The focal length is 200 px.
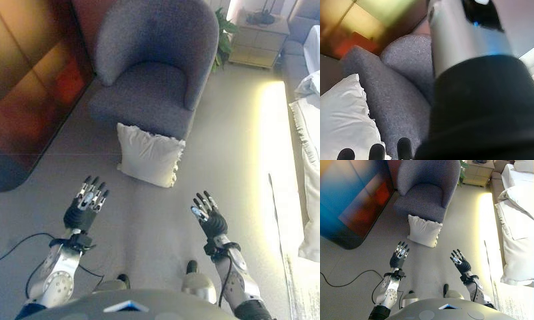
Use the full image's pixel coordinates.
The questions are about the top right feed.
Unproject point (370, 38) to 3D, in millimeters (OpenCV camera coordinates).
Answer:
(-430, -320, 1475)

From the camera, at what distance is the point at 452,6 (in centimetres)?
7.8

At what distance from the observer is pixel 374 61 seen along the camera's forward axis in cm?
93.1

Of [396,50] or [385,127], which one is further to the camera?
[396,50]

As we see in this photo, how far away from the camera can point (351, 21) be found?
1.273 meters

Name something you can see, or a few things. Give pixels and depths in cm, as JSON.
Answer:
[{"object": "cushion", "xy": [331, 138], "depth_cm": 57.9}]

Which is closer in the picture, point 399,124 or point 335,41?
point 399,124

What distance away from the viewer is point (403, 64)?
3.651ft

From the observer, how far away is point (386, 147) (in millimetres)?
648

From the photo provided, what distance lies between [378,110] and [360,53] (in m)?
0.312

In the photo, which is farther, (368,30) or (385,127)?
(368,30)

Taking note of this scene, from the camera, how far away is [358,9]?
1.244 m

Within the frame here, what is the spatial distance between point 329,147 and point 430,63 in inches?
30.51

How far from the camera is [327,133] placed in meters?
0.588

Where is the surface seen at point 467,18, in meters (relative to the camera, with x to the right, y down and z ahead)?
(0.013, -0.021, 0.074)

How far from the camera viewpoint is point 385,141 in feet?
2.160

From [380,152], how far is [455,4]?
9.6 centimetres

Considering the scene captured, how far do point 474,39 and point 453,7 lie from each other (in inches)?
0.67
